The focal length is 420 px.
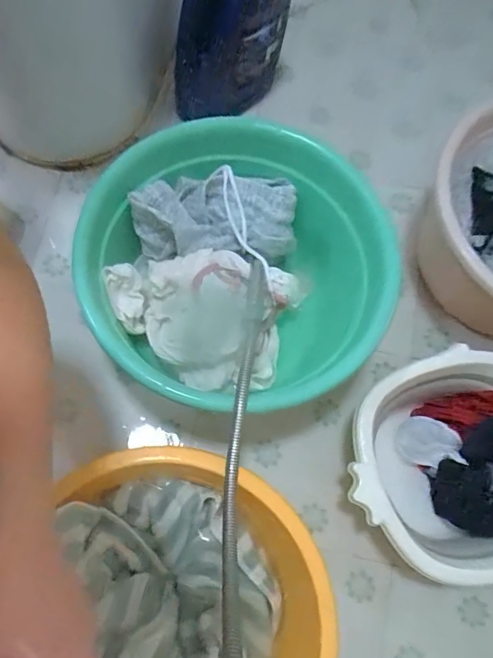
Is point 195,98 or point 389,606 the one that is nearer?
point 389,606

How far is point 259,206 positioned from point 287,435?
1.031 ft

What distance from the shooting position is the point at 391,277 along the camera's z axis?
54.2 centimetres

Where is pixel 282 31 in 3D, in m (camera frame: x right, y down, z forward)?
(0.036, -0.405, 0.704)

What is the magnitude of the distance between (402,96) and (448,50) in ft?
0.305

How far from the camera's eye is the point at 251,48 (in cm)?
75.4

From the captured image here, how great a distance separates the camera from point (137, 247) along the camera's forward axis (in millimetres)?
597

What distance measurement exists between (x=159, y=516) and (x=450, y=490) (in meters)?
0.379

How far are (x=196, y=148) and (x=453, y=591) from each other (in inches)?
26.75

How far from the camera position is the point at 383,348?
690 millimetres

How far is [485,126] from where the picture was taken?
70.2 cm

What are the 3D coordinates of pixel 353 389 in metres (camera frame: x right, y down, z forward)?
(0.150, 0.102, 0.649)

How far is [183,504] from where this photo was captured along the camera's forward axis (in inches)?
18.11

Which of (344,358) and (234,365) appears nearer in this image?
(344,358)

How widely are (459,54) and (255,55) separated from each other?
408 millimetres

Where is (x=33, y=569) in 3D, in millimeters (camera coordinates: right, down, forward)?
(-144, 163, 240)

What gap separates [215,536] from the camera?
1.518ft

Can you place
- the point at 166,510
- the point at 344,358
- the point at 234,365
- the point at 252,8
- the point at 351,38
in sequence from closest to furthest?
the point at 166,510, the point at 344,358, the point at 234,365, the point at 252,8, the point at 351,38

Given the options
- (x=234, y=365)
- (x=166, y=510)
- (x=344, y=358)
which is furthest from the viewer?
(x=234, y=365)

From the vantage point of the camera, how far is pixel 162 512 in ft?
1.474

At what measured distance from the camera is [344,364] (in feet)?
1.661

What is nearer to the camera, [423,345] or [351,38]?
[423,345]

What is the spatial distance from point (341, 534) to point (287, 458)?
0.123m
